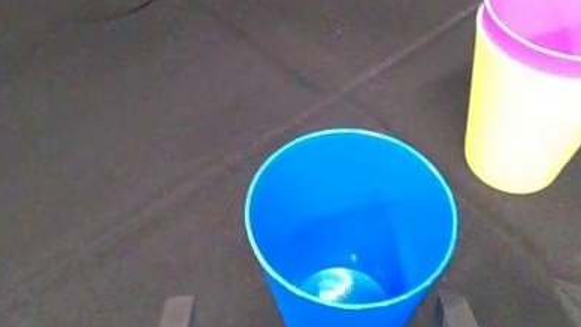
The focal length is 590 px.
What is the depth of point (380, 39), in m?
0.35
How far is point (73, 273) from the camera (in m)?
0.26
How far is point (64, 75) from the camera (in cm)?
34.2
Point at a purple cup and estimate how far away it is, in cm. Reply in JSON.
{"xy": [568, 17], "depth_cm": 24.9}
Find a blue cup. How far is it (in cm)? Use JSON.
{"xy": [350, 211], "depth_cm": 22.5}
